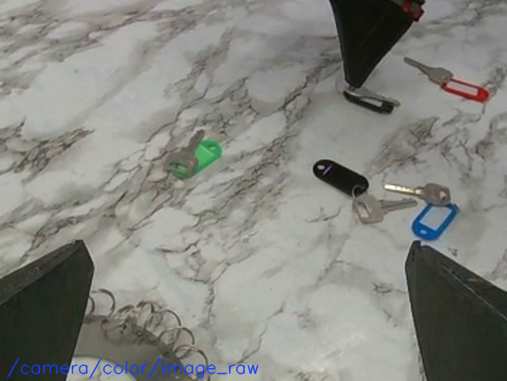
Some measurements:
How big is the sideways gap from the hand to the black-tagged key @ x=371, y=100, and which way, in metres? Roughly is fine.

Something like 0.10 m right.

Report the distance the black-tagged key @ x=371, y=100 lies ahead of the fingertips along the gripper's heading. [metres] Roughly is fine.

0.32 m forward.

